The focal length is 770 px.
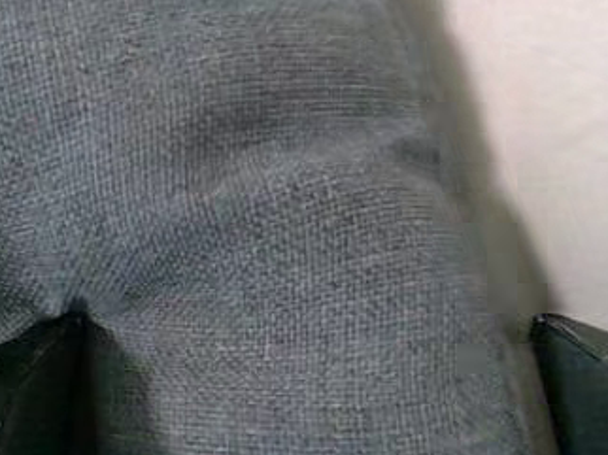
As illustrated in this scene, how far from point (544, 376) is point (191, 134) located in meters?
0.06

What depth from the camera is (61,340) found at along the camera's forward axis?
0.09 metres

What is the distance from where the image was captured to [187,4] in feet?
0.30

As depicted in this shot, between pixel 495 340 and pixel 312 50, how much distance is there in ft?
0.14

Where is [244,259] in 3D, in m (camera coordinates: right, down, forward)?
(-0.007, 0.004, 0.087)

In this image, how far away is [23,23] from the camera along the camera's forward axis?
0.289 ft

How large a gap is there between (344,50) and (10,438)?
0.06 meters

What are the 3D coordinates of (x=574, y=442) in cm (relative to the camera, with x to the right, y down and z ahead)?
(3.2, 2.6, 9.3)

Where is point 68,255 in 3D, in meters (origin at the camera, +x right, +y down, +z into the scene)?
(-0.029, 0.003, 0.092)

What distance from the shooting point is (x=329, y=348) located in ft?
0.29

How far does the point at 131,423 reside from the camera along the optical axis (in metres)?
0.09

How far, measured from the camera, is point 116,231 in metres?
0.09

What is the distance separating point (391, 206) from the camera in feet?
0.29

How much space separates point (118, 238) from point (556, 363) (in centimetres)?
5.7

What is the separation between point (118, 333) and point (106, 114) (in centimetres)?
2.7

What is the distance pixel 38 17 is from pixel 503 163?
0.07m

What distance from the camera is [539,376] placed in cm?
10.4

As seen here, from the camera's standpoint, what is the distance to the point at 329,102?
9.2cm
